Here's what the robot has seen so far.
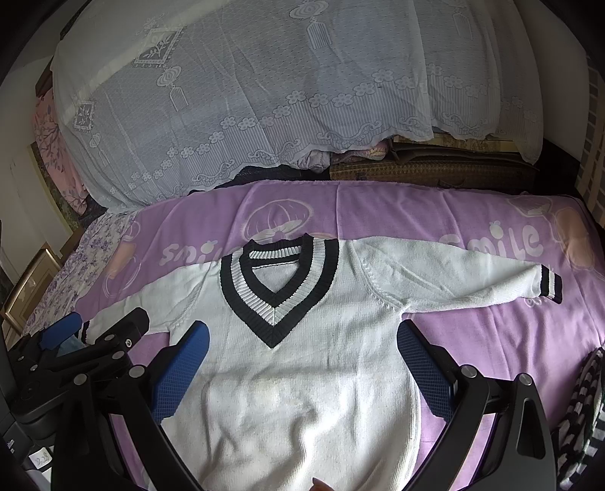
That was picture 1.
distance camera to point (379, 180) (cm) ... 60.5
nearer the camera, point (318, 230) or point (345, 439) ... point (345, 439)
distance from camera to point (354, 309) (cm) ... 30.6
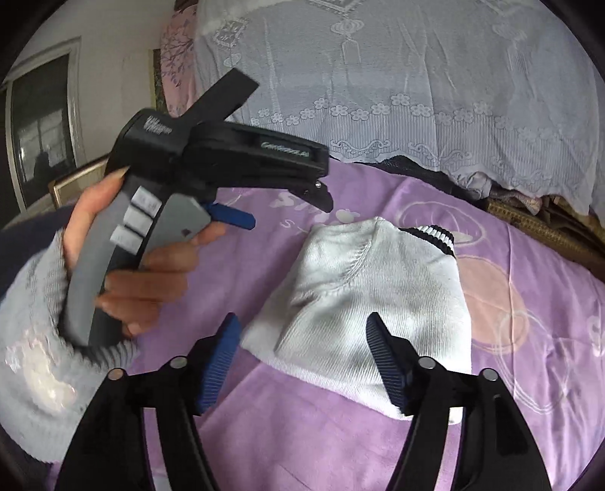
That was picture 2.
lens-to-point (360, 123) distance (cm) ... 58.1
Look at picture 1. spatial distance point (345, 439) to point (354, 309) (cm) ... 17.3
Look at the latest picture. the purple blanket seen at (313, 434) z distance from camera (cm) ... 11.7
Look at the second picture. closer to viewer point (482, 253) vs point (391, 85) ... point (482, 253)
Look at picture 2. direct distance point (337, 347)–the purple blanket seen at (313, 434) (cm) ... 7.0
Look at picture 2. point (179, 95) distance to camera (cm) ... 107.7
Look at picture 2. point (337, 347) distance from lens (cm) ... 16.5
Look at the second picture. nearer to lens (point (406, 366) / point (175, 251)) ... point (406, 366)
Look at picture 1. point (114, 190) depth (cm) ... 76.5
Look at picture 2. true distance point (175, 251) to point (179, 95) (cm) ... 151.2
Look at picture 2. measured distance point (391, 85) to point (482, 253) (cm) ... 47.6
